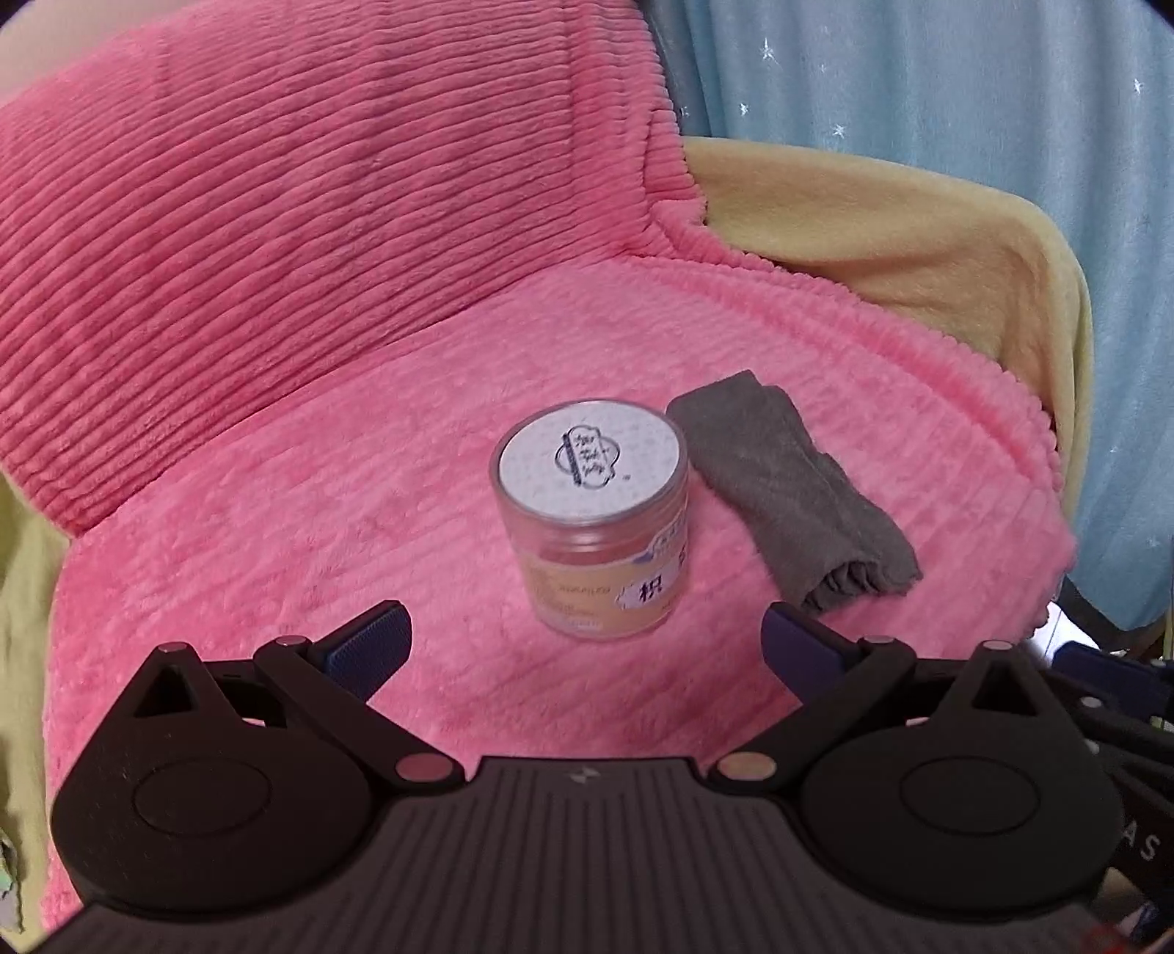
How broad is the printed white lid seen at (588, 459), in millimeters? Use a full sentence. The printed white lid seen at (588, 459) is approximately 78 millimeters in width.
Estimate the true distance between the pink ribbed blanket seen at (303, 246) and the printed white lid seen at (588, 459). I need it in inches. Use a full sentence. The distance from the pink ribbed blanket seen at (303, 246) to the printed white lid seen at (588, 459) is 14.8 inches.
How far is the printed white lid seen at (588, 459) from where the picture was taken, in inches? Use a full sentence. The distance between the lens and the printed white lid seen at (588, 459) is 9.0 inches.
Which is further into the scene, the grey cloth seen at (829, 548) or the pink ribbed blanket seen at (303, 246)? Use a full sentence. Between the pink ribbed blanket seen at (303, 246) and the grey cloth seen at (829, 548), the one that lies farther from the camera is the pink ribbed blanket.
